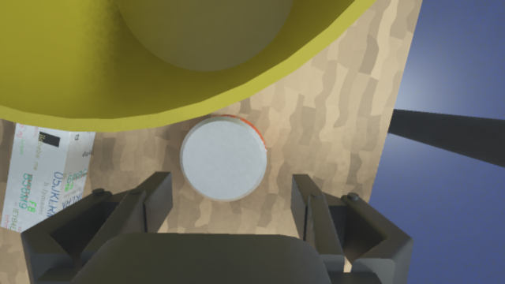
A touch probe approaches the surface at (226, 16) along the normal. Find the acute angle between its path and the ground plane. 90 deg
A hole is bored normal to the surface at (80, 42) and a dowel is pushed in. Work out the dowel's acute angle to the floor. 13 deg
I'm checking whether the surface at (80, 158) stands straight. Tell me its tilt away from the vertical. 0 deg
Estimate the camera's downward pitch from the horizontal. 80 deg
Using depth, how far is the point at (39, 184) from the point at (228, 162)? 0.188 m
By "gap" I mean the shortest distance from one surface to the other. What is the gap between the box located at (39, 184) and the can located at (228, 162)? 0.102 m
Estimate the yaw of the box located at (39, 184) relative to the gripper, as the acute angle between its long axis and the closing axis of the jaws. 74 deg
